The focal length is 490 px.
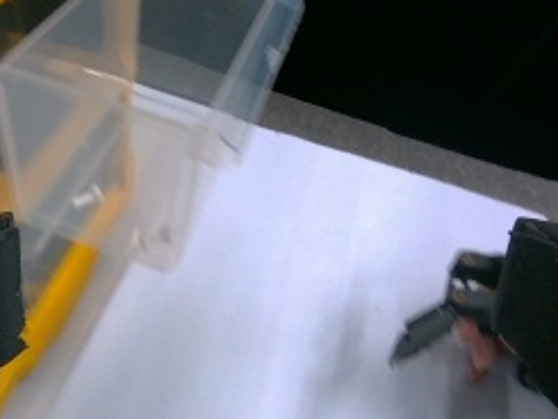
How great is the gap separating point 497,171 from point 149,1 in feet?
4.58

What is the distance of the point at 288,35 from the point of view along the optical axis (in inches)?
8.20

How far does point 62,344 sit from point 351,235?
0.23 m

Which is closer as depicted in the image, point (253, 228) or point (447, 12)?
point (253, 228)

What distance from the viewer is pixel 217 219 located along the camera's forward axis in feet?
1.24

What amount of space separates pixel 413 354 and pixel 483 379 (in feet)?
0.36

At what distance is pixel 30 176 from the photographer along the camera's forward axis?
17.4 cm

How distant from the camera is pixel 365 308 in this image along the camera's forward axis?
1.167 ft

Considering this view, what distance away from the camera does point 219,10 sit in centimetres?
23.8

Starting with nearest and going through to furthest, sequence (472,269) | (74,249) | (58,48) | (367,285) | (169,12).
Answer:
(58,48) → (169,12) → (472,269) → (74,249) → (367,285)

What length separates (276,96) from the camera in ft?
4.60

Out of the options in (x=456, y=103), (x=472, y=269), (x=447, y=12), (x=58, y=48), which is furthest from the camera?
(x=456, y=103)

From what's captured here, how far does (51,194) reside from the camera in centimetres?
18.0

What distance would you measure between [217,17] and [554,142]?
4.267 ft

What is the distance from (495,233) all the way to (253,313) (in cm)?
23.1

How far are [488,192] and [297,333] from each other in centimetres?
122.8

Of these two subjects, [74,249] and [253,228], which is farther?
[253,228]

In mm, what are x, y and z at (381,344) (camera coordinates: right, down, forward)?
(67, 91, 340)

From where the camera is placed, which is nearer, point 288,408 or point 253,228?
point 288,408

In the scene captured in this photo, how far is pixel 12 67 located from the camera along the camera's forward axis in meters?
0.15

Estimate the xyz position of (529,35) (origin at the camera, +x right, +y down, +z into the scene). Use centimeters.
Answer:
(52.0, -36.6, 111.9)

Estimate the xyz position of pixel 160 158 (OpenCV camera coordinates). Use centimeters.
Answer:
(-3.8, -1.6, 15.6)

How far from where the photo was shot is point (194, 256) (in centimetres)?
35.0
